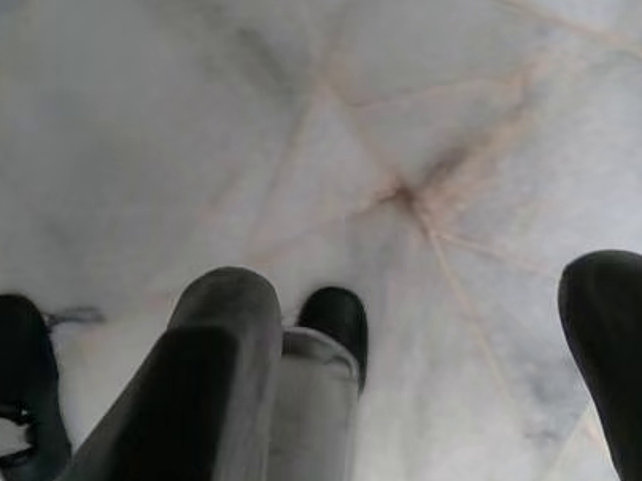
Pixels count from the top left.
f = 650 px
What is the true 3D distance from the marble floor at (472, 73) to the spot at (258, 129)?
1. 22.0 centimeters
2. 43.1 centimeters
1
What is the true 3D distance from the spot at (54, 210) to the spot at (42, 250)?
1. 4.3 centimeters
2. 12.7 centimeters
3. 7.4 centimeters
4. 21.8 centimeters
1
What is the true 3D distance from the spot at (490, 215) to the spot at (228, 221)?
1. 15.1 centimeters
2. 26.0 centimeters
2
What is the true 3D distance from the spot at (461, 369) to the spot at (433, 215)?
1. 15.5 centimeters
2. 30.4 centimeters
1
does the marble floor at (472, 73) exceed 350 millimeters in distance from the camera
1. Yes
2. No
1
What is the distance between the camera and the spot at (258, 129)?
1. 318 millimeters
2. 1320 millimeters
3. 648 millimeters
3
